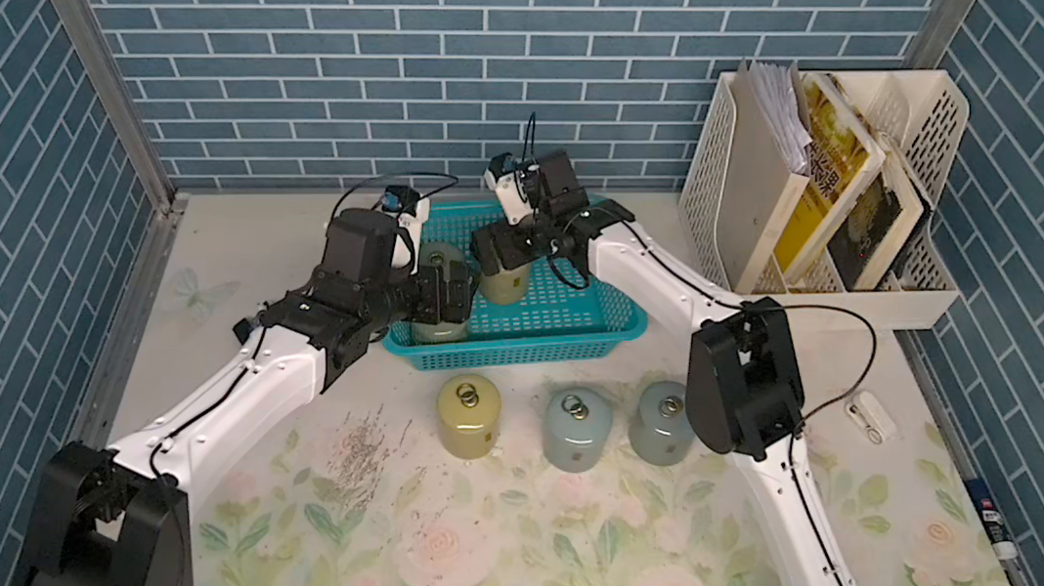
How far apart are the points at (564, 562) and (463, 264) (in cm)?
38.0
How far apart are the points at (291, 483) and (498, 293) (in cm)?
39.7
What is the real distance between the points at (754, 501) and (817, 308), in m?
0.19
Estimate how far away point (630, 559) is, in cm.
85.8
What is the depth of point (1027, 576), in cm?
88.3
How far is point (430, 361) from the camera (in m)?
0.97
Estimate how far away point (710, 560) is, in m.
0.86
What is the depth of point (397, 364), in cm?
100.3
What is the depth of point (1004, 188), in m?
0.91
